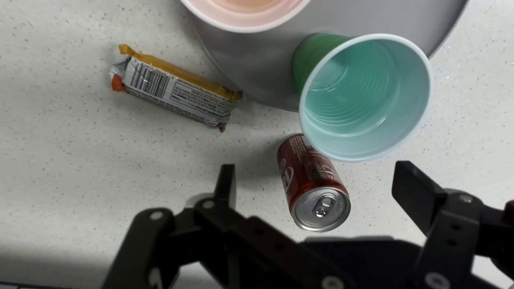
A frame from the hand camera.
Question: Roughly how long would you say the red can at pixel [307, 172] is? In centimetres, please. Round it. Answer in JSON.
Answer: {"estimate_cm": 11}

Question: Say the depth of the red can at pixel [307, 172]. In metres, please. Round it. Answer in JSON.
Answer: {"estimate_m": 0.27}

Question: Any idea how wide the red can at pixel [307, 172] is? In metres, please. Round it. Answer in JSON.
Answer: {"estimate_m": 0.05}

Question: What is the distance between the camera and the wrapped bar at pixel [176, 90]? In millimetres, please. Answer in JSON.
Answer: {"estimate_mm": 283}

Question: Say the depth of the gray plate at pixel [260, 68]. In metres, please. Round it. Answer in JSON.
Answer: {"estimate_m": 0.30}

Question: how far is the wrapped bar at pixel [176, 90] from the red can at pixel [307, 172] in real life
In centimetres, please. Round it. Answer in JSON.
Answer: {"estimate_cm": 15}

